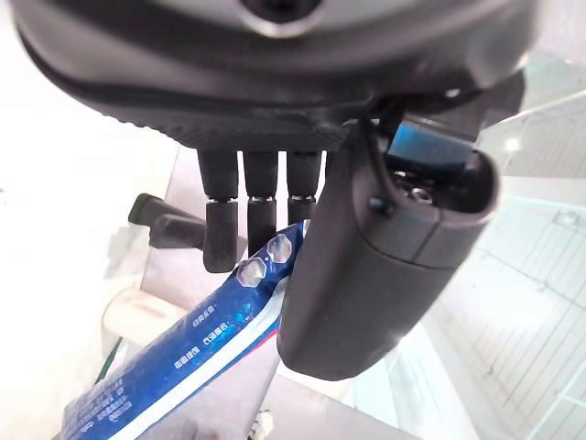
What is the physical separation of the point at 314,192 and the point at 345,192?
10.0 centimetres

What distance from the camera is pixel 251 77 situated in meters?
0.045

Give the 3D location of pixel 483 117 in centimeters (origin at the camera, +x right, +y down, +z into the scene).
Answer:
(3.3, -1.9, 4.8)

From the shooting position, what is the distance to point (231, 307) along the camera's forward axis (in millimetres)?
100

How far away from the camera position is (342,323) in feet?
0.202

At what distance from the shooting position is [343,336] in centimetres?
6.4

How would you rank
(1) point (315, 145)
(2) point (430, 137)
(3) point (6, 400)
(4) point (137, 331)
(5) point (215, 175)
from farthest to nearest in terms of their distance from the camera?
1. (4) point (137, 331)
2. (3) point (6, 400)
3. (5) point (215, 175)
4. (1) point (315, 145)
5. (2) point (430, 137)

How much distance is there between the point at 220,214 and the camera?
148 mm

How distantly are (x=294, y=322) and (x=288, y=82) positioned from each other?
5.5 cm

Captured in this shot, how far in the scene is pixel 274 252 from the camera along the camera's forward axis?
0.104 metres

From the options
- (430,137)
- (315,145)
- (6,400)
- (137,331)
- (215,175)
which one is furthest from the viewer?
(137,331)

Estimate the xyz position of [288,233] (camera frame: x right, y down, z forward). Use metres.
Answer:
(-0.001, 0.002, 0.109)

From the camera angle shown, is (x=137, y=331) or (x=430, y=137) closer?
(x=430, y=137)

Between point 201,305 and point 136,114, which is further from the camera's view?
point 201,305

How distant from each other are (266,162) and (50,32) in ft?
0.327

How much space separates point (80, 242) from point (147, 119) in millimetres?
455

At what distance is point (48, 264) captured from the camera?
0.371 metres

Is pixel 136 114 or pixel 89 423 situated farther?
pixel 89 423

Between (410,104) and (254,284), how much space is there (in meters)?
0.075

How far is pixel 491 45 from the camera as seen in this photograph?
41 millimetres

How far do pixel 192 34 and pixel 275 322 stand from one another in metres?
0.086

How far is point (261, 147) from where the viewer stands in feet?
0.320

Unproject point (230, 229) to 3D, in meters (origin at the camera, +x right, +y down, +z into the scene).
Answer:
(-0.034, 0.000, 0.152)
